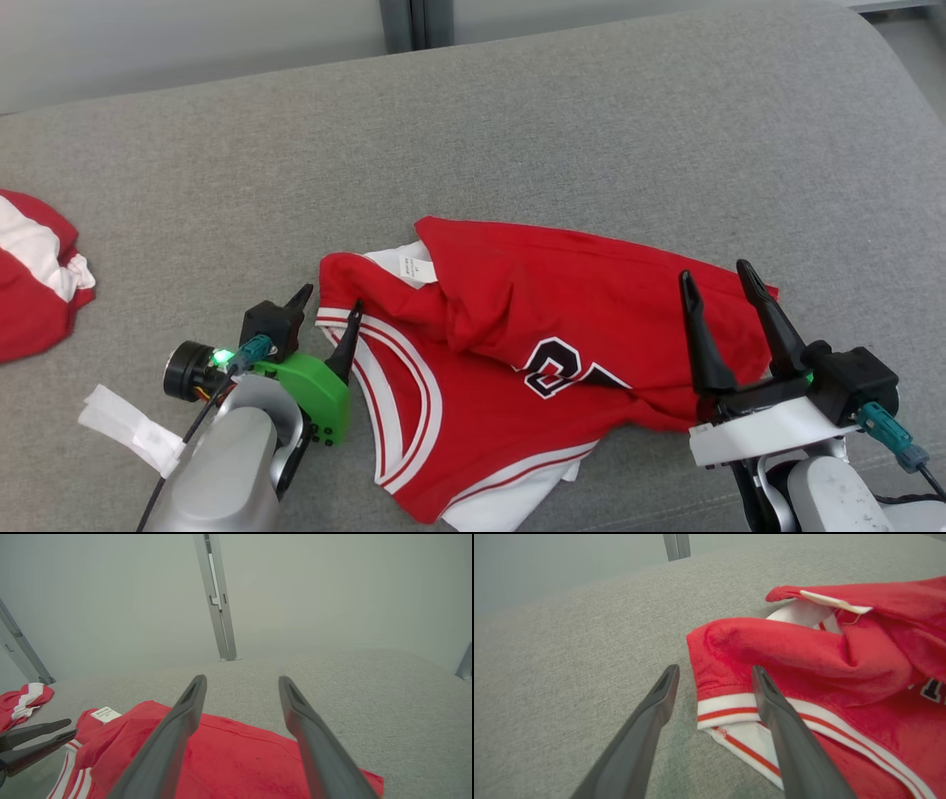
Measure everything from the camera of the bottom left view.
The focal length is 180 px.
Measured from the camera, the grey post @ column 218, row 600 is 69 centimetres away.
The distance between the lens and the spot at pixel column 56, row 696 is 45 centimetres.
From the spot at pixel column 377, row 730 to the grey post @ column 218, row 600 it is 62 centimetres.
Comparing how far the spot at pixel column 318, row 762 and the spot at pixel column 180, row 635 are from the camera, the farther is the spot at pixel column 180, row 635.
